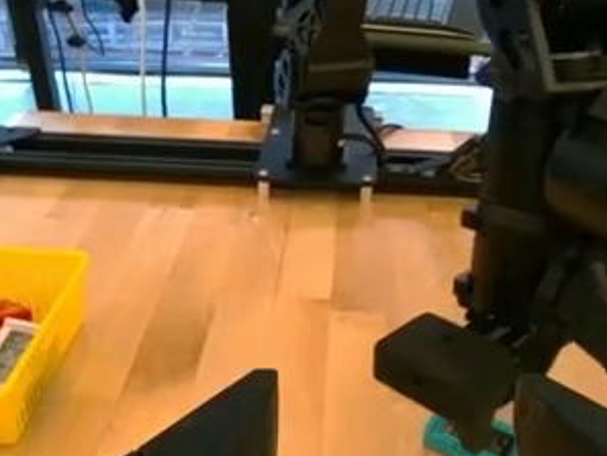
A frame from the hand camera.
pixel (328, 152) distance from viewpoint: 70 centimetres.
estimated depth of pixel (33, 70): 221 centimetres.
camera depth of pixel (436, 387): 30 centimetres.
